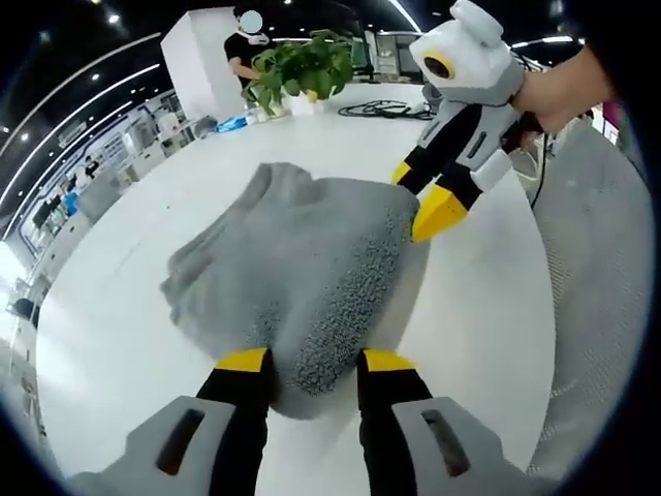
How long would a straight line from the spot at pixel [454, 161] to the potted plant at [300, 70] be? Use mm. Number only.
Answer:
584
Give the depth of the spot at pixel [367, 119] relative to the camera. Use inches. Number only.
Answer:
19.5
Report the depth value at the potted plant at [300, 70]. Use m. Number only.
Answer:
0.462
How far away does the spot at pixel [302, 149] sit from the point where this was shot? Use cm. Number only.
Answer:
39.5
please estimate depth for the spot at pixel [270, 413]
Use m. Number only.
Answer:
0.115
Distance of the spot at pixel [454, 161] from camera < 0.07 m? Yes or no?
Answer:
no
